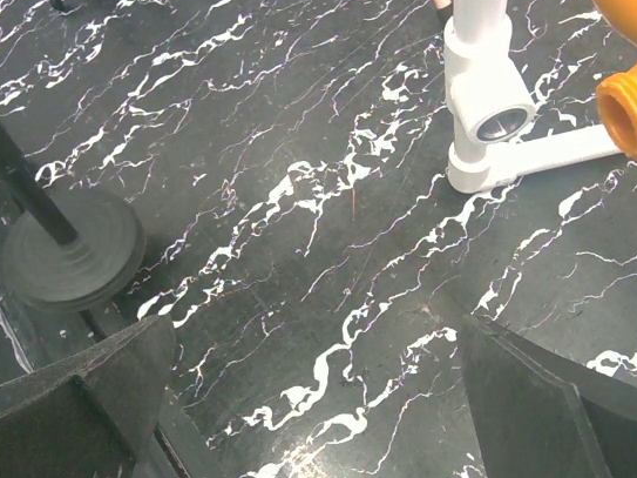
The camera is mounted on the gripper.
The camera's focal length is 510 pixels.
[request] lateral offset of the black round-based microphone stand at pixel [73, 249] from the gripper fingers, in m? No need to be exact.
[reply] 0.19 left
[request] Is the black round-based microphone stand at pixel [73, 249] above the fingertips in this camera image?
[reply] yes
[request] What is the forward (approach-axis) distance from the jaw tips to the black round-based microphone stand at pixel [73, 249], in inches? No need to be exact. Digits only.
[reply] 7
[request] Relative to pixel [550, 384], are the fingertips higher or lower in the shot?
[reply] higher
